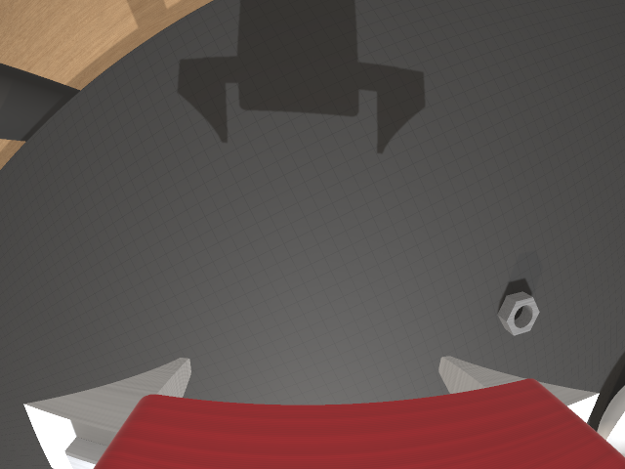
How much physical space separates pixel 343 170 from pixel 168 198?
111mm

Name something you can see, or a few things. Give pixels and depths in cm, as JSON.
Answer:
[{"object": "bowl", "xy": [618, 400], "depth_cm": 19.7}, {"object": "nut", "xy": [524, 316], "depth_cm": 19.9}]

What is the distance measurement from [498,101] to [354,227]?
13.1 cm

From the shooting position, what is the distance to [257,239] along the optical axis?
198mm

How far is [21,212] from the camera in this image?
0.645ft

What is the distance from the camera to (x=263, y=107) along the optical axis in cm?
18.7

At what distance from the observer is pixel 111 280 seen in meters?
0.20

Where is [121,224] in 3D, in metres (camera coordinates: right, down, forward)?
(-0.129, -0.007, 0.197)

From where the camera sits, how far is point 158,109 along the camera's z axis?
186mm

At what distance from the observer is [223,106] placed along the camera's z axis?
0.19 meters

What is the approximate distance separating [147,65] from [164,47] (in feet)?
0.06

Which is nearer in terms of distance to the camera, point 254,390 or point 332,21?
point 332,21

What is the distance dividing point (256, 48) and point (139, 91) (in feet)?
0.28

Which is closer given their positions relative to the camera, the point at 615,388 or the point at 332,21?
the point at 332,21

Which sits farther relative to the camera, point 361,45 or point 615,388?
point 615,388

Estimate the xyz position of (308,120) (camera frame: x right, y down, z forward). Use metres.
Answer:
(-0.002, -0.068, 0.188)

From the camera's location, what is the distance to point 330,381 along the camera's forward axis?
21.1 centimetres

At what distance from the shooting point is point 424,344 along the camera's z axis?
20.7cm
